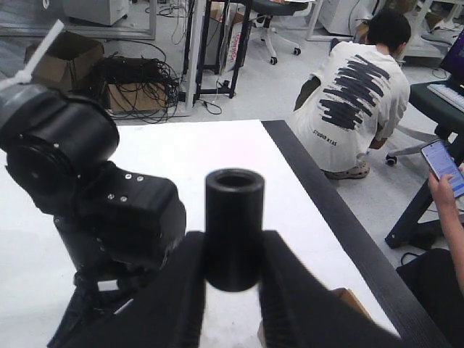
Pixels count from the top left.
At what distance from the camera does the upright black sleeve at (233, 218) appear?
I'd say 10.0 cm.
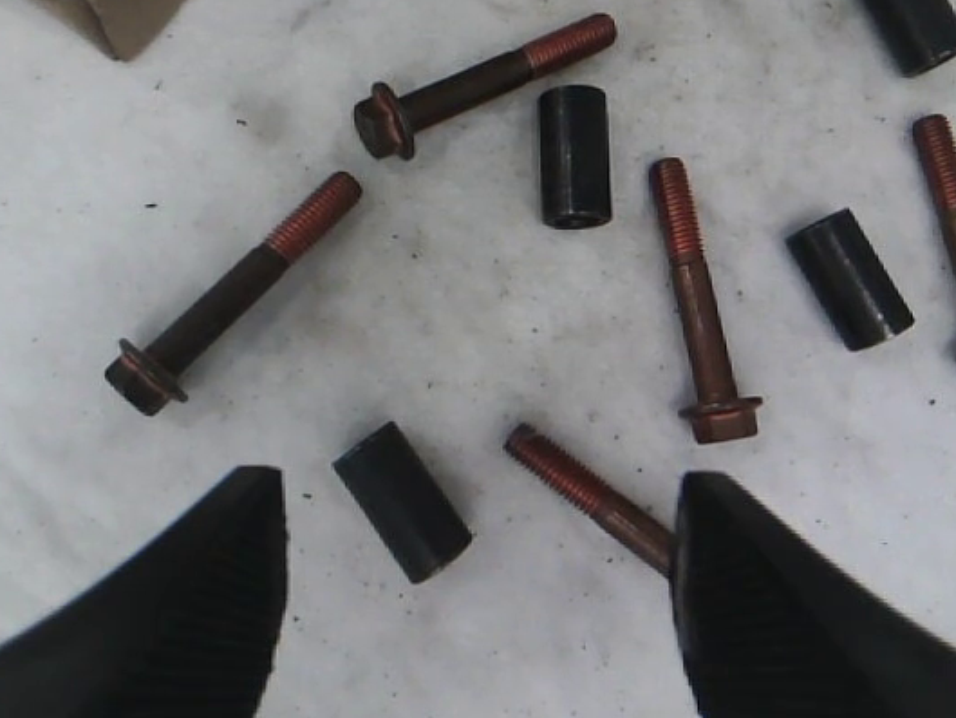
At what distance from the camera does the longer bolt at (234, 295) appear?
I'd say 21.0 cm.
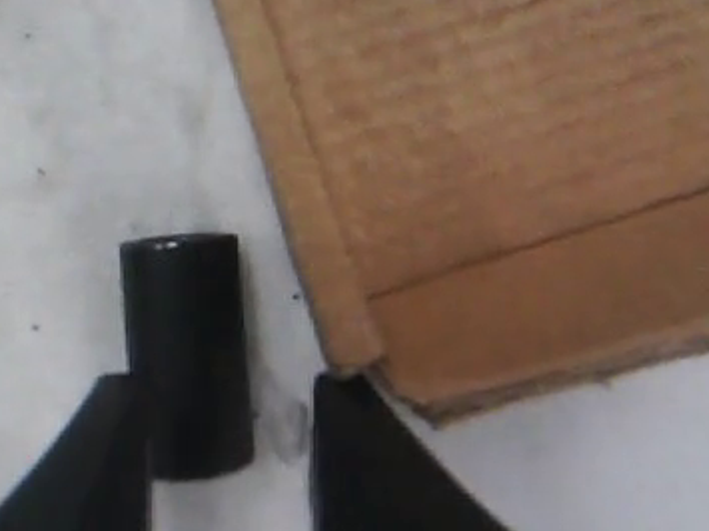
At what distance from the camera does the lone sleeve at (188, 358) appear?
I'd say 13.5 cm.
